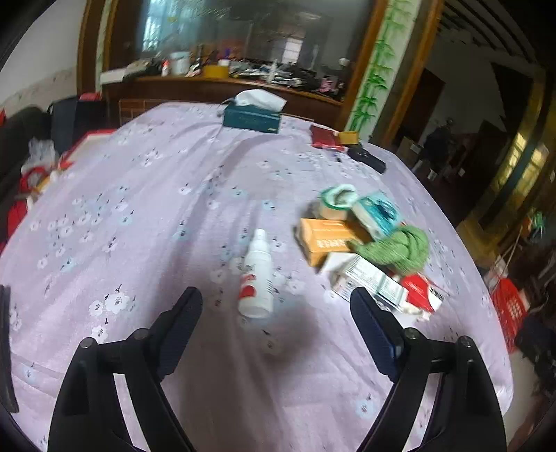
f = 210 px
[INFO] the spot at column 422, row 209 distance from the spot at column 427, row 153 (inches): 114
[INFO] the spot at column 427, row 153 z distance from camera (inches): 94
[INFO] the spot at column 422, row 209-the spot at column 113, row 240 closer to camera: spot at column 113, row 240
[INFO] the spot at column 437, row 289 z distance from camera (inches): 9
